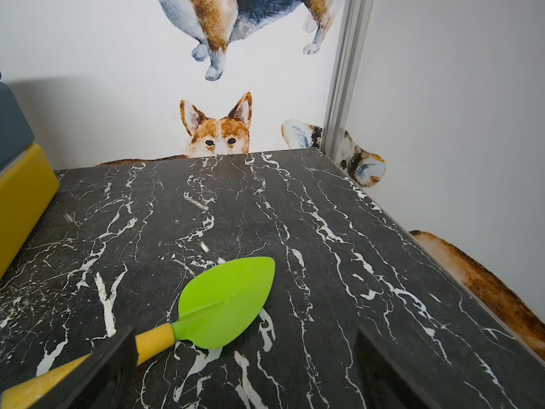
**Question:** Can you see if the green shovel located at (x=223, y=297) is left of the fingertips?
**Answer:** Yes

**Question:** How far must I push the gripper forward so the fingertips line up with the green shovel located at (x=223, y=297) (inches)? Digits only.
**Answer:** 3.7

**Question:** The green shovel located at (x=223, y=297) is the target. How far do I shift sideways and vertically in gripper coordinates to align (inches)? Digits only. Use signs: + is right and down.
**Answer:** -0.9, 3.1

